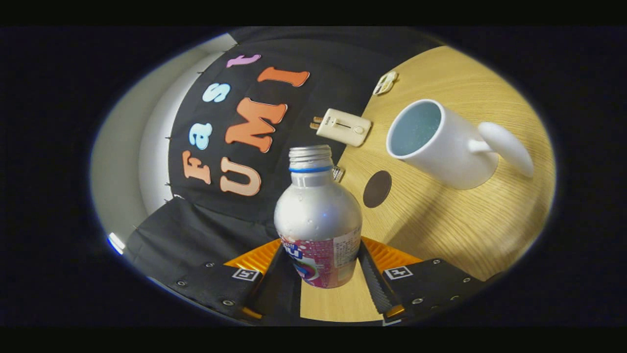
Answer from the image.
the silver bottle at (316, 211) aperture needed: 6.2 centimeters.
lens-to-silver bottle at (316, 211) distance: 9.8 centimeters.
